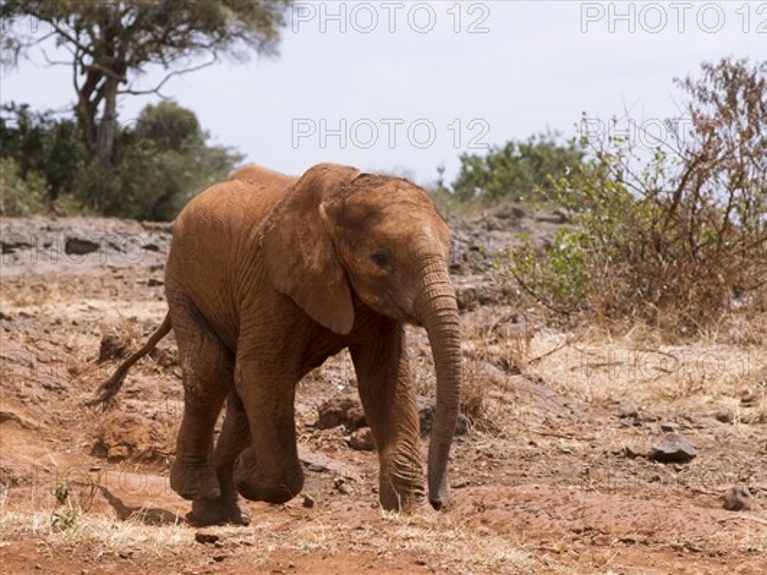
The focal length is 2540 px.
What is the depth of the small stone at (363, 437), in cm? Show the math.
Endpoints: (347, 440), (373, 440)
Physical size ≈ 16.8 cm
Size in pixels = 373 - 347 = 26 px
Distance = focal length · physical size / size in pixels = 2540 · 16.8 / 26 = 1641.2 cm
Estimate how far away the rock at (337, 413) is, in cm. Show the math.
Endpoints: (314, 424), (367, 424)
Physical size ≈ 34.7 cm
Size in pixels = 367 - 314 = 53 px
Distance = focal length · physical size / size in pixels = 2540 · 34.7 / 53 = 1663.0 cm
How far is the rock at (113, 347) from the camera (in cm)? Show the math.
Endpoints: (98, 350), (130, 350)
Physical size ≈ 24.0 cm
Size in pixels = 130 - 98 = 32 px
Distance = focal length · physical size / size in pixels = 2540 · 24.0 / 32 = 1905.0 cm
